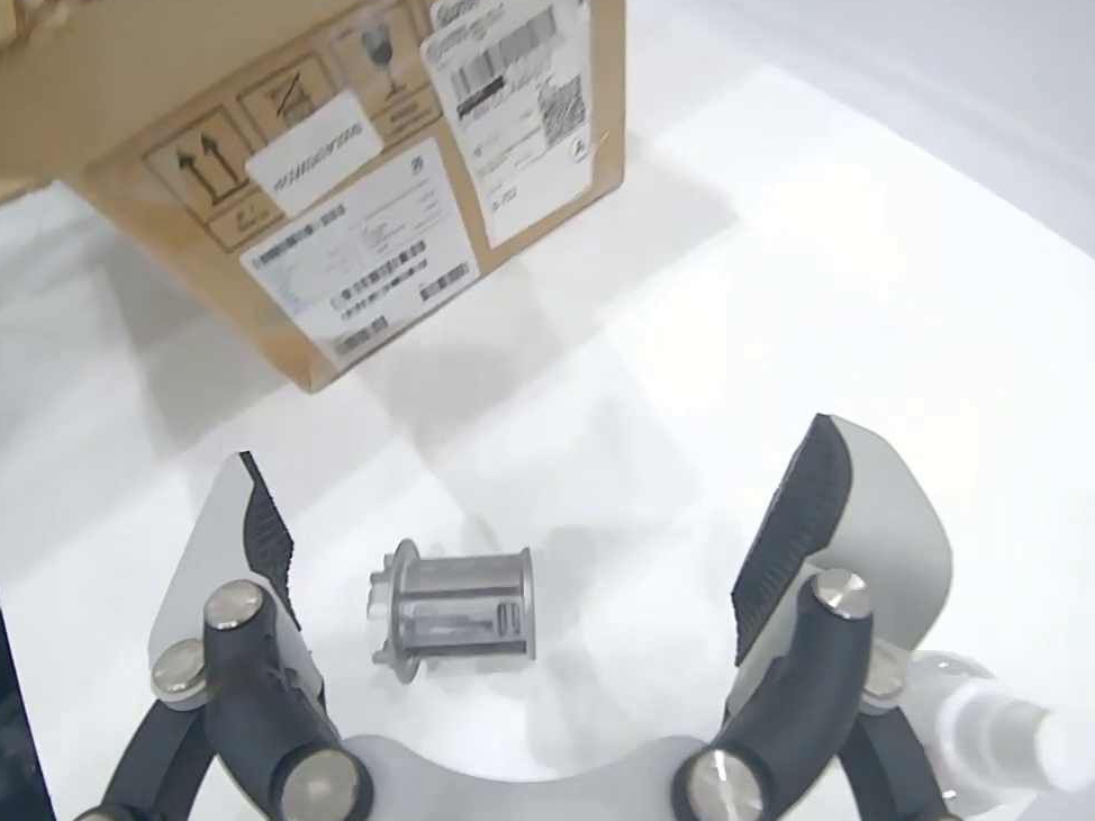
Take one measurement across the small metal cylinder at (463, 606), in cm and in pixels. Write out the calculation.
Real span ~ 6.0 cm
Edge pixels: (368, 615), (534, 601)
Span in the image = sqrt((534 - 368)**2 + (615 - 601)**2) = 167 px
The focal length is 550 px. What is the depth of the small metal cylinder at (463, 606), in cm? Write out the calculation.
Depth = focal length * real span / span in the image = 550 * 6.0 / 167 = 19.8 cm
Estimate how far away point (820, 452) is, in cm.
9.4
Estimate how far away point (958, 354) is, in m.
0.265
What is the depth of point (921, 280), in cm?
28.7
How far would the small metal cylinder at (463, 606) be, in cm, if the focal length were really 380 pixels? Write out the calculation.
Depth = focal length * real span / span in the image = 380 * 6.0 / 167 = 13.7 cm
